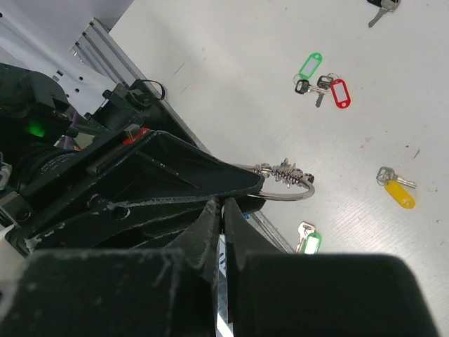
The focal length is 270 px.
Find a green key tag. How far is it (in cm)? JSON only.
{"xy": [312, 63], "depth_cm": 45.2}
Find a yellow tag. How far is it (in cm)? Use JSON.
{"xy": [393, 187], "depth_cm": 39.5}
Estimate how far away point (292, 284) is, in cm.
3.2
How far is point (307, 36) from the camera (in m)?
0.458
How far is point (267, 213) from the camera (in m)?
0.464
